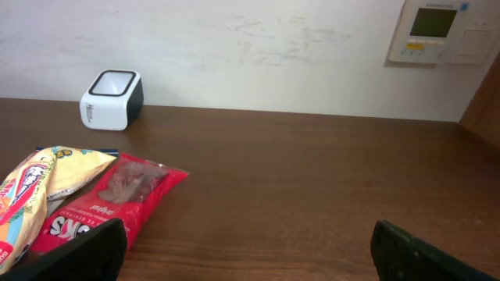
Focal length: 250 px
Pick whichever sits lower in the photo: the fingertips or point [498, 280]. Point [498, 280].
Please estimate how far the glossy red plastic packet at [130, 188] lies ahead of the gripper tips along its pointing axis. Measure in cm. About 18.6 cm.
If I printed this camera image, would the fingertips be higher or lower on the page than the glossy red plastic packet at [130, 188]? Lower.
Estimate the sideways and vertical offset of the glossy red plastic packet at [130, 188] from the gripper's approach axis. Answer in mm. Left 146 mm, down 114 mm.
